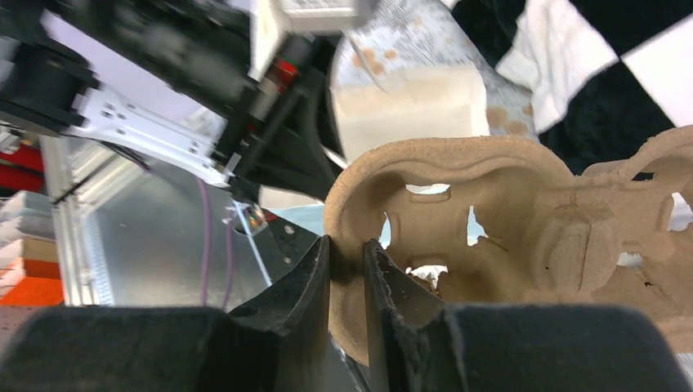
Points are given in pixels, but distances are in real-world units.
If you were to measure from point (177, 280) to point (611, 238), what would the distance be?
0.73 meters

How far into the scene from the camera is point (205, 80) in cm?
20.3

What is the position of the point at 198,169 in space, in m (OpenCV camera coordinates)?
(-0.211, -0.043, 0.489)

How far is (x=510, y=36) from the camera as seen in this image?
497 mm

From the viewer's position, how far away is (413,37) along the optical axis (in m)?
0.67

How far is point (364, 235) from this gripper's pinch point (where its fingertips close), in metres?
0.008

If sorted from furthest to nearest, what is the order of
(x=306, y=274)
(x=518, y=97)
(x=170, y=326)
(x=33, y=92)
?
(x=518, y=97), (x=33, y=92), (x=306, y=274), (x=170, y=326)

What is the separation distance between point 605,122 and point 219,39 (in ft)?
1.40

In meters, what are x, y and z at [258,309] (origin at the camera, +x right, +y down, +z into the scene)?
(-0.019, 0.023, 0.075)

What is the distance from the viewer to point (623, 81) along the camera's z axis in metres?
0.39

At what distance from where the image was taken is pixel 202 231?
0.70 m

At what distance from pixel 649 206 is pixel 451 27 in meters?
0.61

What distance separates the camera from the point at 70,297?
0.78 metres

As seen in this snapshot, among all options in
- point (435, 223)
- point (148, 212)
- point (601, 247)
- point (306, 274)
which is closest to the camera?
point (306, 274)

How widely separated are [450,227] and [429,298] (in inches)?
3.54

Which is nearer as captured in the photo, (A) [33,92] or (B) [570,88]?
(A) [33,92]

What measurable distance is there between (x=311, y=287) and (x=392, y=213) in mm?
82

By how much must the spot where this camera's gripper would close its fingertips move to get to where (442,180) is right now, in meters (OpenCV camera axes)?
(0.037, -0.026, -0.010)

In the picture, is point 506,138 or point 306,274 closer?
point 306,274

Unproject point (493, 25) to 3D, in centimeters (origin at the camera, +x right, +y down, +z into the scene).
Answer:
(21.1, -25.8, 51.7)

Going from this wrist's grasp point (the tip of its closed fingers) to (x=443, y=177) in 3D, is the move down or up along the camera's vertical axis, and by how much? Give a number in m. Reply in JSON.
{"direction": "up", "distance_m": 0.027}

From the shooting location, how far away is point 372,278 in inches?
3.90

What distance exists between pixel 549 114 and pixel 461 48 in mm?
223

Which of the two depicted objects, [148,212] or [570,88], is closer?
[570,88]

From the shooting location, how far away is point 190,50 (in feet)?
0.64

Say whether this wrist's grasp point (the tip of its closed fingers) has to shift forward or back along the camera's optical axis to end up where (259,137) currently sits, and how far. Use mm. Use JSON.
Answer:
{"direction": "forward", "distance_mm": 66}

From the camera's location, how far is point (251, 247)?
65.6 cm
